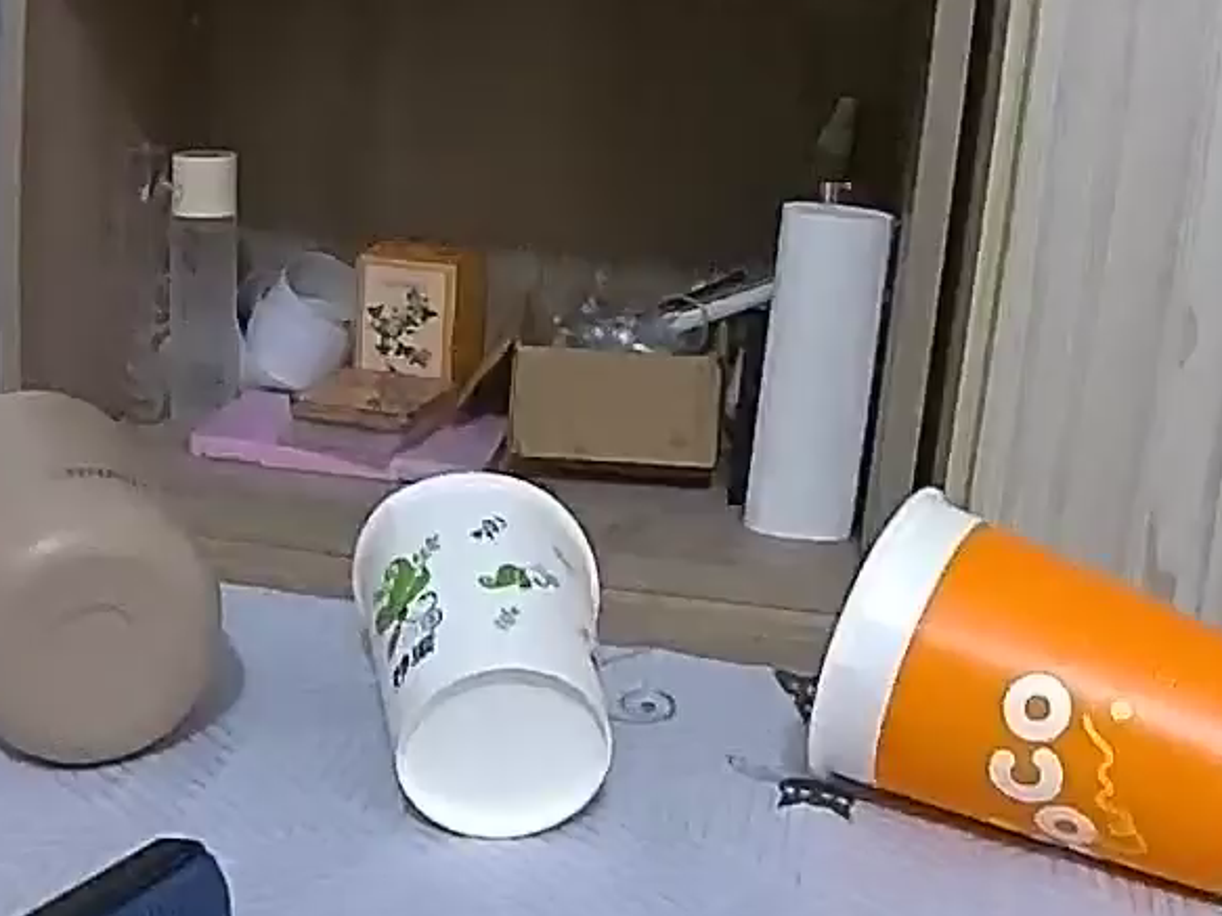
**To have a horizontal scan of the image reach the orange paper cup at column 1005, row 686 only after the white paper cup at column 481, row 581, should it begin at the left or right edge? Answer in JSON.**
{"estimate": "left"}

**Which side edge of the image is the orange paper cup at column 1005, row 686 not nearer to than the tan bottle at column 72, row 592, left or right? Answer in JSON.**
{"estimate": "left"}

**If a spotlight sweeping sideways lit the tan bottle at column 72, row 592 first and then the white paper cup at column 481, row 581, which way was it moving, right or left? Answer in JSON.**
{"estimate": "right"}

